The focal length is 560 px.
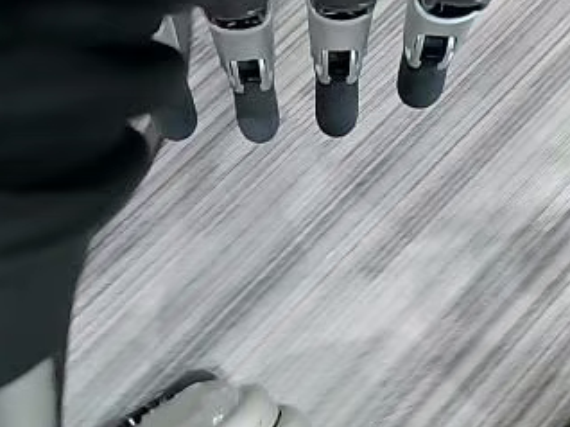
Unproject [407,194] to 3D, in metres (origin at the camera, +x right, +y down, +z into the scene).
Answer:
(0.129, -0.020, 0.589)

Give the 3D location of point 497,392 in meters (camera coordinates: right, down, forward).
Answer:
(0.215, 0.179, 0.589)

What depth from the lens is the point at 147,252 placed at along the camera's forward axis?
560mm

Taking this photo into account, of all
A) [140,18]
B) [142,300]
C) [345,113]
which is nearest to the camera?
[140,18]

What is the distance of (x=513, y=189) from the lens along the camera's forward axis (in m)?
0.60

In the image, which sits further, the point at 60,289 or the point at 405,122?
the point at 405,122

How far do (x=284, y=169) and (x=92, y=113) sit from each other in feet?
1.70

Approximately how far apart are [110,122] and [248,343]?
1.716 ft

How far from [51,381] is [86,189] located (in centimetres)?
3.2

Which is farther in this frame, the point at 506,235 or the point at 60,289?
the point at 506,235

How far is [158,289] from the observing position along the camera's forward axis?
0.56 metres

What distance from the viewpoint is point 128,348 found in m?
0.56

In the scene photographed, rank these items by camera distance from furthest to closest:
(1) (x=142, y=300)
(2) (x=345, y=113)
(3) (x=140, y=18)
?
(1) (x=142, y=300)
(2) (x=345, y=113)
(3) (x=140, y=18)

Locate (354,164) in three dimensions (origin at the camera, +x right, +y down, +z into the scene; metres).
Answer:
(0.072, -0.052, 0.584)

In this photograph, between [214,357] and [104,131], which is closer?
[104,131]

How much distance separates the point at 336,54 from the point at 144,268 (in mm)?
434

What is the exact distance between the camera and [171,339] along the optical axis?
1.839ft

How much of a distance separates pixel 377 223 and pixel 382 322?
0.10 m

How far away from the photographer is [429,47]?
0.15 meters

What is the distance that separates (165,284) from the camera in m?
0.56

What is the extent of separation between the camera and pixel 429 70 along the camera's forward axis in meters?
0.17

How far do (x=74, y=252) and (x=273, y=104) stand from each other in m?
0.15

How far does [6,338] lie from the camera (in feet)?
0.23
